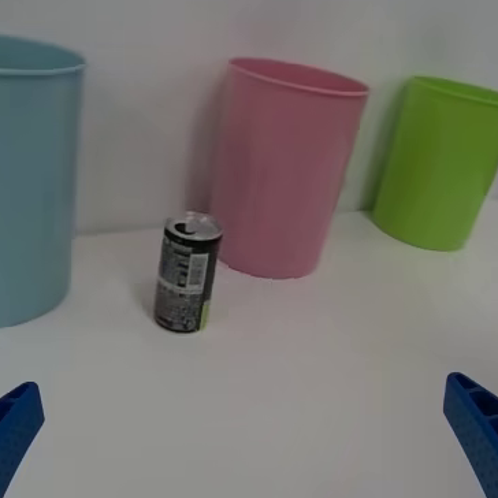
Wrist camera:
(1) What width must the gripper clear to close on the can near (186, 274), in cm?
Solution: Close to 4.9 cm.
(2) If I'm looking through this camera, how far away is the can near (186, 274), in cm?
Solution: Around 47.2 cm.
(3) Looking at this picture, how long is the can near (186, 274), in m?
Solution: It's 0.111 m long.
